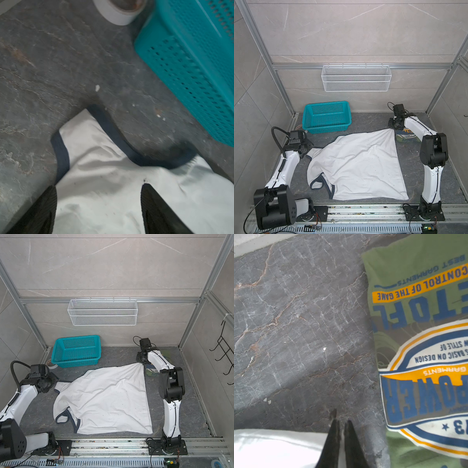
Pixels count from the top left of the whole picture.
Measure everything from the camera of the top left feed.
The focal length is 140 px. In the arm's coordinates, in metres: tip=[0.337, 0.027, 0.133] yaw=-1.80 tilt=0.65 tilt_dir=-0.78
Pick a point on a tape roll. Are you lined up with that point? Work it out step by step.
Tape roll: pixel (117, 11)
Where the gripper would land if it went straight down: (68, 161)
Gap right in the picture: about 0.069 m
Gap up in the picture: about 0.217 m
Picture right, in the arm's axes = (cos(yaw), sin(yaw)) = (cos(-1.80), sin(-1.80)) = (-0.227, -0.974)
Picture up, in the arm's axes = (-sin(yaw), cos(yaw)) = (0.974, -0.227)
Move = gap right * picture right + gap up * picture up = 0.069 * (-0.227, -0.974) + 0.217 * (0.974, -0.227) = (0.196, -0.116) m
New position = tip + move = (0.337, 0.027) + (0.196, -0.116) = (0.533, -0.089) m
Distance to move = sqrt(0.196^2 + (-0.116)^2) = 0.228 m
Lined up (within 0.02 m)? 0.228 >= 0.02, so no
